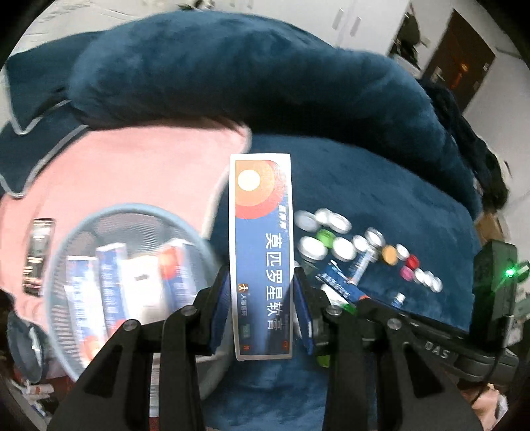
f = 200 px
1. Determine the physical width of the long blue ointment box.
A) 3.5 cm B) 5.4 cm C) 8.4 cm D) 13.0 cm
A
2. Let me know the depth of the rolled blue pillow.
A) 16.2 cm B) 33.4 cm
B
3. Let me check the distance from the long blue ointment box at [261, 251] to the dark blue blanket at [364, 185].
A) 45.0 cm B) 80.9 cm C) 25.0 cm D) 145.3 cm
A
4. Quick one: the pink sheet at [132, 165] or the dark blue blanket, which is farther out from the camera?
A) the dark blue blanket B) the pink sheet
A
